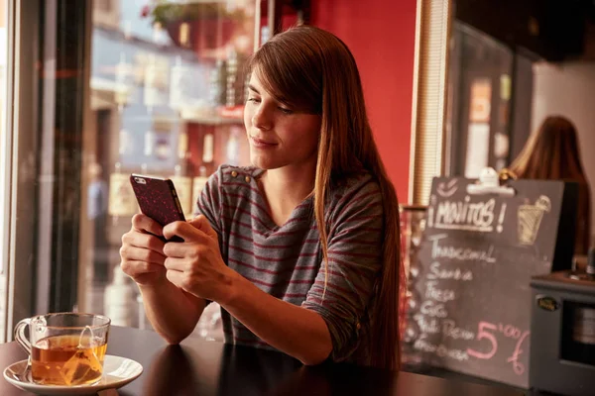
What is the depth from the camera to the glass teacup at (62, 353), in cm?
91.5
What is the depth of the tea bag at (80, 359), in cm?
91.5
